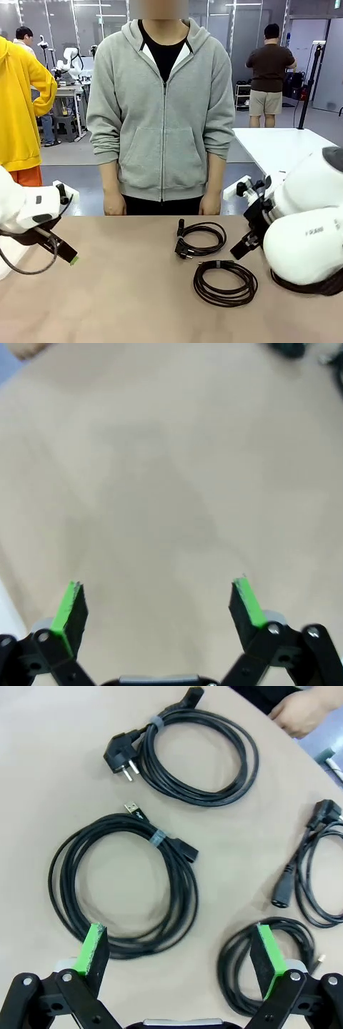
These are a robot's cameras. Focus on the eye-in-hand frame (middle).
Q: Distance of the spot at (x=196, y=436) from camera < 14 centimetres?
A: Nope
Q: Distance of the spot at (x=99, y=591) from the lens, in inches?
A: 10.5 inches
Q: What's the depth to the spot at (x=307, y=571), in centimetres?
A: 25.9 centimetres
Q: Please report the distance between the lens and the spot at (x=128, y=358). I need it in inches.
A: 11.6 inches
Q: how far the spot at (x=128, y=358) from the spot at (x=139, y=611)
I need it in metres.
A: 0.312 metres
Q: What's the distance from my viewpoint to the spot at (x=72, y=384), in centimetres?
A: 29.5 centimetres
